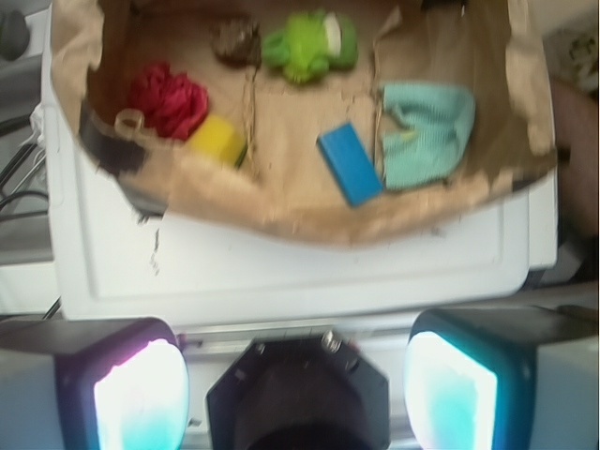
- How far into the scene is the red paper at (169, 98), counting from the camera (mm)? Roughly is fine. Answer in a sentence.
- The distance between the camera and the red paper at (169, 98) comes out to 211 millimeters.
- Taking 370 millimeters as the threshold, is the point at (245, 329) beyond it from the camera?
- Nope
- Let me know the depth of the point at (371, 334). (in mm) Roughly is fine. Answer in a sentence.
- Along the camera's viewing axis, the point at (371, 334) is 272 millimeters out.
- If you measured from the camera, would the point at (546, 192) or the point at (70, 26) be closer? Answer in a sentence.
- Looking at the point at (546, 192) and the point at (70, 26), the camera sits closer to the point at (70, 26).
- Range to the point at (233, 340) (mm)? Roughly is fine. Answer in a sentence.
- The depth of the point at (233, 340) is 270 millimeters.
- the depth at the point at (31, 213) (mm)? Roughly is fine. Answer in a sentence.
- From where the picture was taken, the point at (31, 213) is about 276 millimeters away.
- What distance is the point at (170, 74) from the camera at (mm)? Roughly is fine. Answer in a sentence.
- The point at (170, 74) has a depth from the camera of 232 millimeters.
